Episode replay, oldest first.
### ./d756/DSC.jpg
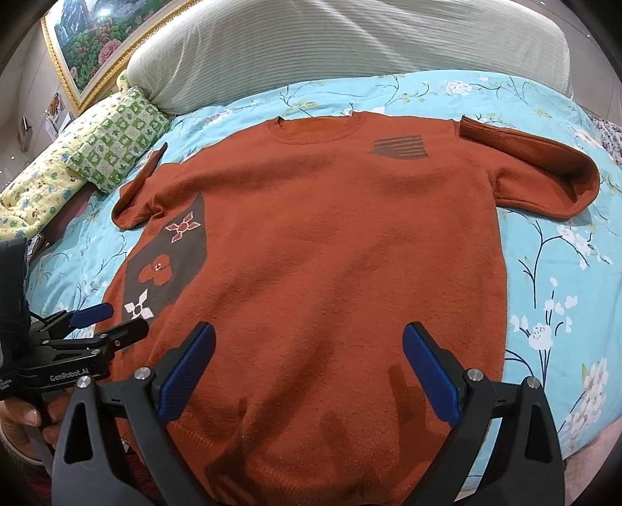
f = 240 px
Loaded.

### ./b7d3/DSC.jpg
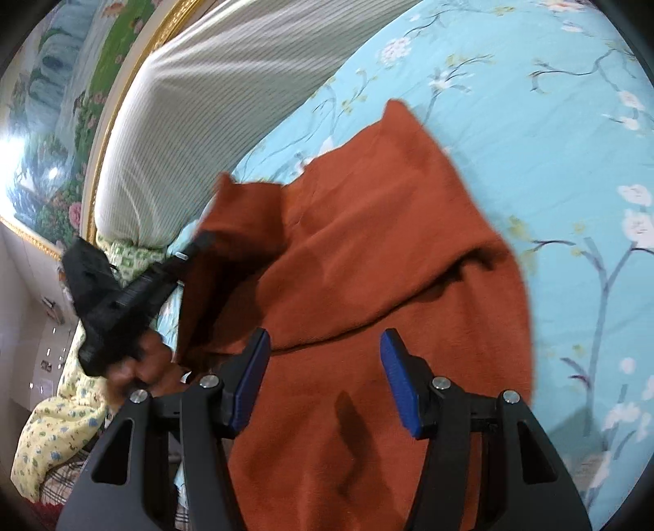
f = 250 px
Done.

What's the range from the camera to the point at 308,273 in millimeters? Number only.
218
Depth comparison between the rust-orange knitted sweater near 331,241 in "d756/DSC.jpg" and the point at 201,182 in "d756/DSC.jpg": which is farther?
point at 201,182 in "d756/DSC.jpg"
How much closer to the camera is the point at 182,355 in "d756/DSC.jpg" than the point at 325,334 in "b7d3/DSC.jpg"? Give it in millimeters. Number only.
108
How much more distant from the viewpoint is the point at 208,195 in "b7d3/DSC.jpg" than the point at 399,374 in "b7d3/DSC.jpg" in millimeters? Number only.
487
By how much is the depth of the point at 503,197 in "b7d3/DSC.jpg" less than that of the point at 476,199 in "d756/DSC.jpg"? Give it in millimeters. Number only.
51
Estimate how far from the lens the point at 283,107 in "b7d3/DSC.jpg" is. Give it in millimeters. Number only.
429
